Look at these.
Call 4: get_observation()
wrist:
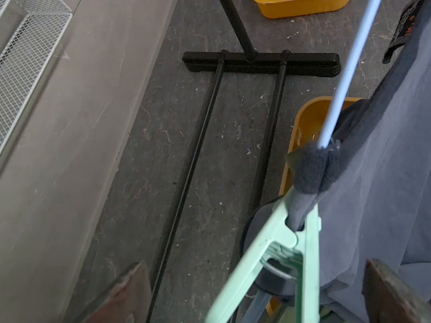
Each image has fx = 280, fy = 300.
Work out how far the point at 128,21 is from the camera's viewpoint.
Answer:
Approximately 73.6 centimetres.
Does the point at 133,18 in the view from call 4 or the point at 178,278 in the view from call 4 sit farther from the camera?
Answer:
The point at 133,18 in the view from call 4.
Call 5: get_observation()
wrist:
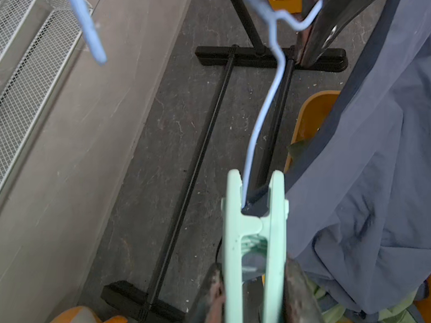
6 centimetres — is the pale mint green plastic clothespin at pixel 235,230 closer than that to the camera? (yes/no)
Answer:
No.
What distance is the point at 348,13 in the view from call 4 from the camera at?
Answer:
Approximately 58.1 centimetres.
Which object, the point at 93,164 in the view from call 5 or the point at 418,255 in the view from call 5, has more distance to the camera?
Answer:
The point at 93,164 in the view from call 5.
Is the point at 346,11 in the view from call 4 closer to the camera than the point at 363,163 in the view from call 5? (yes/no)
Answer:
No.
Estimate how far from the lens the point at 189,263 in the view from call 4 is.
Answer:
Approximately 57.5 centimetres.
